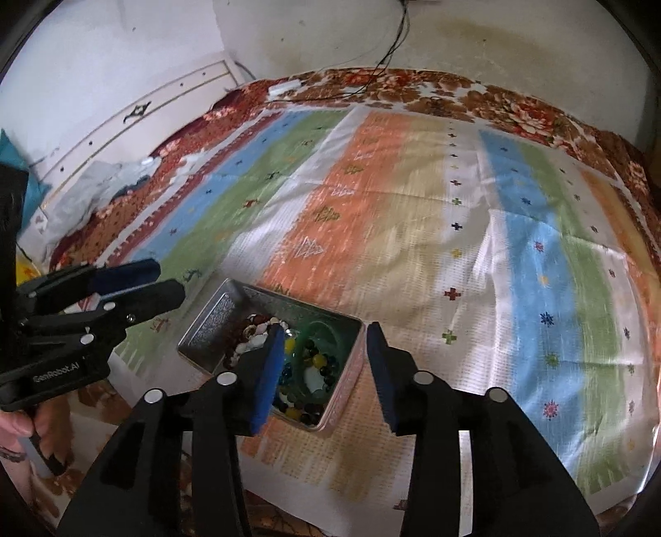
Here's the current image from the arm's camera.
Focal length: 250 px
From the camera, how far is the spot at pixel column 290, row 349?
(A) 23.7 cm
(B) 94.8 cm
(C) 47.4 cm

(A) 23.7 cm

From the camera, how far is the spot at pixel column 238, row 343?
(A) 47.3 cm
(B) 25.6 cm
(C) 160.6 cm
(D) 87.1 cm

(B) 25.6 cm

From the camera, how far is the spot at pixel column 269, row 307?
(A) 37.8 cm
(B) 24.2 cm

(B) 24.2 cm

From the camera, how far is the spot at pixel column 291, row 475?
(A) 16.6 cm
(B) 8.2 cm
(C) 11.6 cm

(A) 16.6 cm

